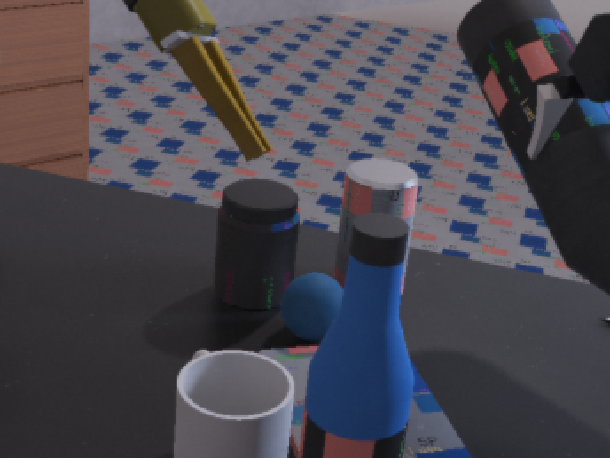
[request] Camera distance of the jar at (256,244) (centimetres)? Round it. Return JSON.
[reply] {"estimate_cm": 84}
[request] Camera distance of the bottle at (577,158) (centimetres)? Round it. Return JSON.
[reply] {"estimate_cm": 73}
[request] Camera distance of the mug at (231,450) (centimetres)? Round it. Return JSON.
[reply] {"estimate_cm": 61}
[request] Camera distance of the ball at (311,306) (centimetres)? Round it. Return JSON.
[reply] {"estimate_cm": 81}
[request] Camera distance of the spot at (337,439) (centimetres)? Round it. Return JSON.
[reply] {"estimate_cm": 55}
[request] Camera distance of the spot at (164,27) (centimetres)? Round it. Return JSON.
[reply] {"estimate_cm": 71}
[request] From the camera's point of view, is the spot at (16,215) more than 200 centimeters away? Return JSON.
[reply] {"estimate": false}
